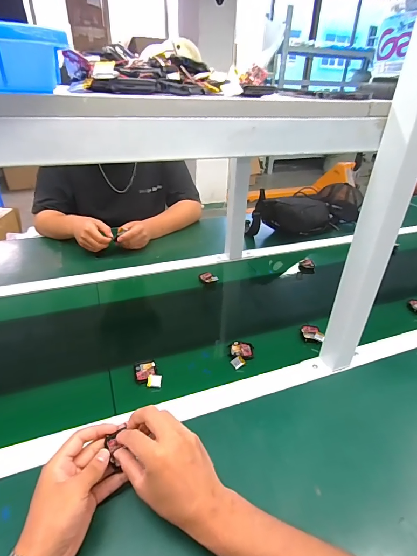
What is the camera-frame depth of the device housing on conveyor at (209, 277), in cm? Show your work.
Edges: (199, 280), (217, 276)
True span across the line of sight ≈ 4.8 cm
Span in pixels = √((217 - 199)² + (280 - 276)²) = 18 px
Focal length ≈ 320 px
Distance from the camera = focal length × true span / span in pixels = 320 × 4.8 / 18 = 85.3 cm
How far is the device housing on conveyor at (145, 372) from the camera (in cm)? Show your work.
Edges: (134, 372), (157, 372)
True span across the line of sight ≈ 4.0 cm
Span in pixels = 157 - 134 = 23 px
Distance from the camera = focal length × true span / span in pixels = 320 × 4.0 / 23 = 55.7 cm
